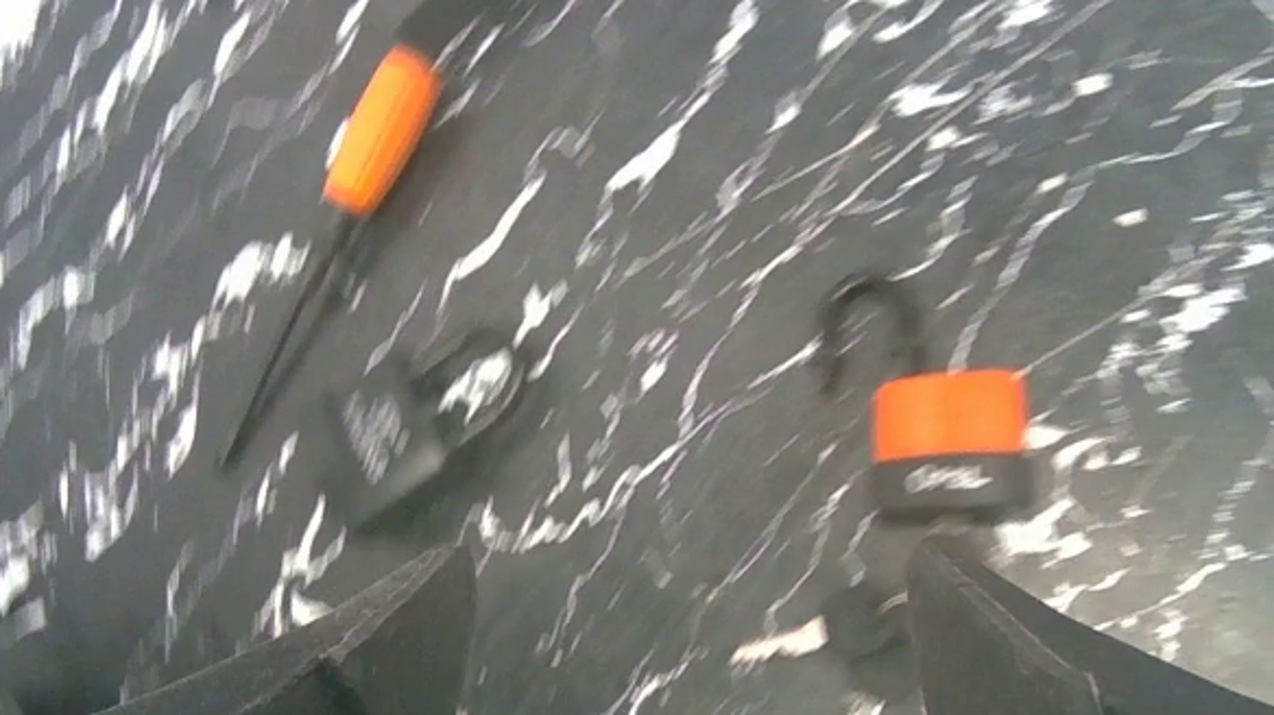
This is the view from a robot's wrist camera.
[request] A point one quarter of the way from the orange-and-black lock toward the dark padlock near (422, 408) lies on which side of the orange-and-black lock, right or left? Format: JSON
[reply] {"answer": "left"}
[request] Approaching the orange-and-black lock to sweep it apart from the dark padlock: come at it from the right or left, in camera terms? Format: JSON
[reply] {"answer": "left"}
